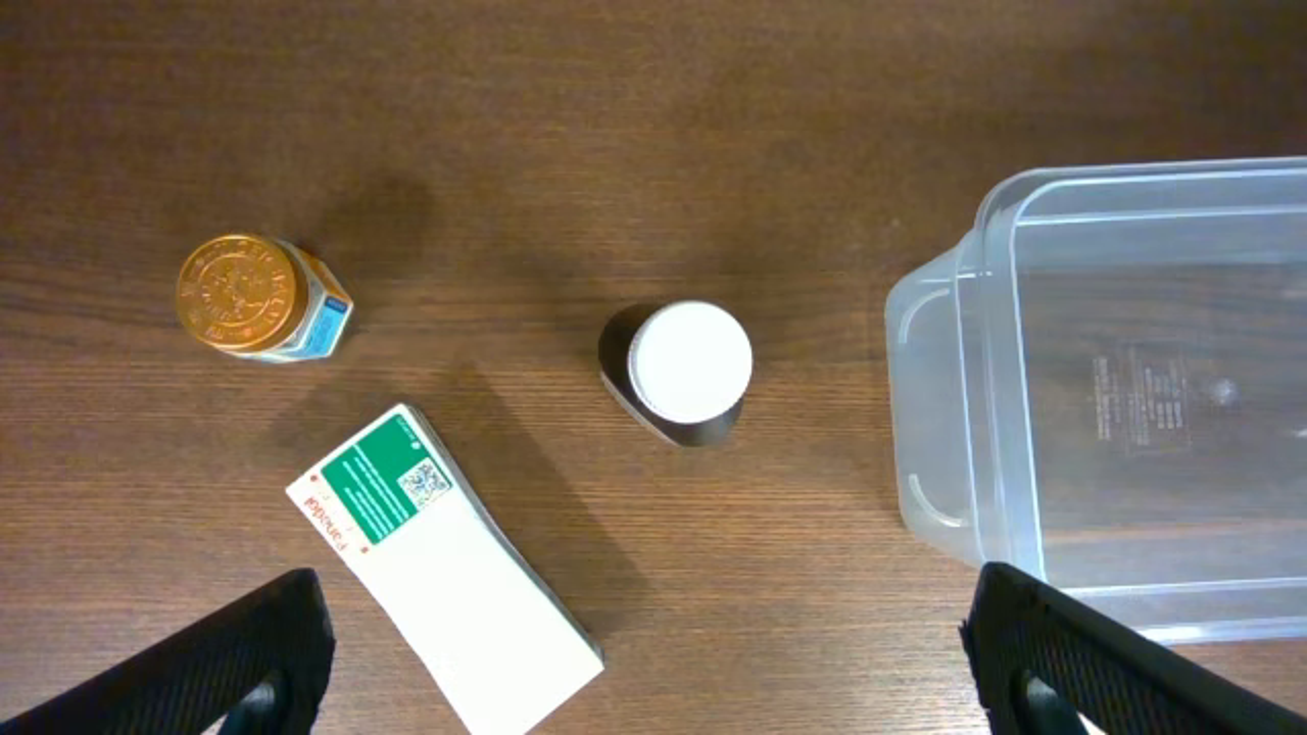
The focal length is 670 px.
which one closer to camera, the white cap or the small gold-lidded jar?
the white cap
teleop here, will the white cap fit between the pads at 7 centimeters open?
yep
